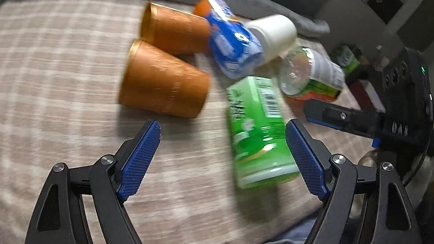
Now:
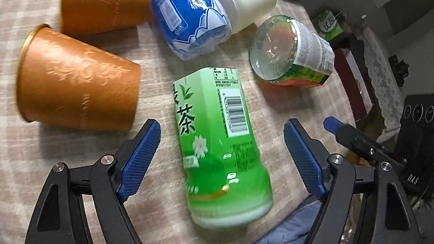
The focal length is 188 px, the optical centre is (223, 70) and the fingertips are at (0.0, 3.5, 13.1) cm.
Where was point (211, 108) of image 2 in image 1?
[255, 100]
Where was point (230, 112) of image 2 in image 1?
[267, 103]
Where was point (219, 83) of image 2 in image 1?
[260, 86]
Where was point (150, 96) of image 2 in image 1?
[209, 101]
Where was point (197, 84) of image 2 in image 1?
[246, 86]
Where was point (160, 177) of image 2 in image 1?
[214, 157]
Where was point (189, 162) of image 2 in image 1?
[240, 136]
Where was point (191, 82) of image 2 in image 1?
[241, 86]
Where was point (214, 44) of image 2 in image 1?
[253, 66]
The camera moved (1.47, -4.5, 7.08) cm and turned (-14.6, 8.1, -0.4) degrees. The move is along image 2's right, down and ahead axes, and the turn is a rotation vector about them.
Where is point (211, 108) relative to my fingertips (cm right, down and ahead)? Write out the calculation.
Match in image 1: (255, 100)
Lens distortion: small
With the camera's turn undone = (255, 100) rotated by (14.6, -8.1, 0.4) degrees = (228, 52)
Shift in y = 52 - 108 = -56 px
Pixels from centre = 52 - 70 = -18 px
Depth = (focal length * move down - pixels from centre * move ahead) / shift = (188 * (-4.5) - (-18) * 7.08) / (-56) = (-846 - (-127.44)) / (-56) = -718.56 / (-56) = 12.8 cm
Right of the camera = (x - centre x) * depth / focal length = (211 - 223) * 12.8 / 188 = -0.8 cm
Down from the camera = (y - centre y) * depth / focal length = (108 - 70) * 12.8 / 188 = 2.6 cm
From the fingertips = (right, down, depth) - fingertips = (-0.8, 2.6, 12.8) - (0.0, 3.5, 13.1) = (-0.8, -0.9, -0.3) cm
Would closing now pinch that exact spot? yes
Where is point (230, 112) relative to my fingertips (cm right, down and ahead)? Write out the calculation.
Match in image 1: (267, 103)
Lens distortion: small
With the camera's turn undone = (267, 103) rotated by (14.6, -8.1, 0.4) degrees = (239, 55)
Shift in y = 55 - 112 = -57 px
Pixels from centre = 55 - 70 = -15 px
Depth = (focal length * move down - pixels from centre * move ahead) / shift = (188 * (-4.5) - (-15) * 7.08) / (-57) = (-846 - (-106.2)) / (-57) = -739.8 / (-57) = 13.0 cm
Right of the camera = (x - centre x) * depth / focal length = (230 - 223) * 13.0 / 188 = 0.5 cm
Down from the camera = (y - centre y) * depth / focal length = (112 - 70) * 13.0 / 188 = 2.9 cm
From the fingertips = (right, down, depth) - fingertips = (0.5, 2.9, 13.0) - (0.0, 3.5, 13.1) = (0.5, -0.6, -0.1) cm
Would closing now pinch that exact spot? yes
